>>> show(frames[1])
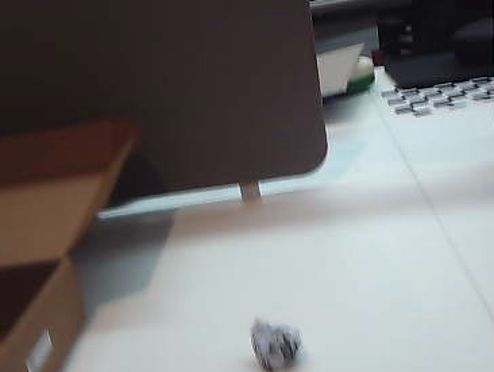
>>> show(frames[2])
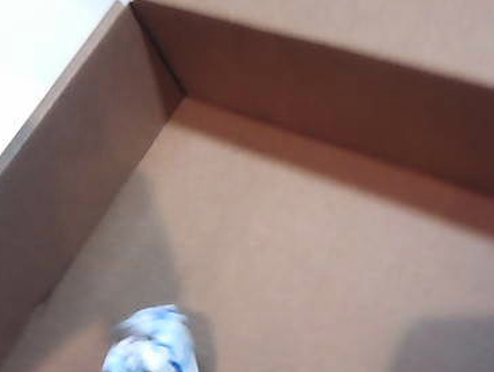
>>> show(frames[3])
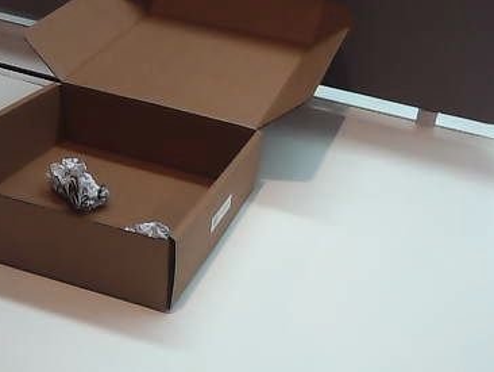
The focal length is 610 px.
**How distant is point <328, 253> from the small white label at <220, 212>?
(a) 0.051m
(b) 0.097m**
b

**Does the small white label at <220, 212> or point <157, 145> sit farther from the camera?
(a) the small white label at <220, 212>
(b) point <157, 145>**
b

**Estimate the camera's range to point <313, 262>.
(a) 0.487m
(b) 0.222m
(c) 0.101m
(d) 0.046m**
a

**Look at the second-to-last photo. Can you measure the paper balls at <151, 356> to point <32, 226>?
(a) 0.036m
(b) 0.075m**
b

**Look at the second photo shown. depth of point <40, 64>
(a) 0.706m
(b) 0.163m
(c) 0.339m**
c

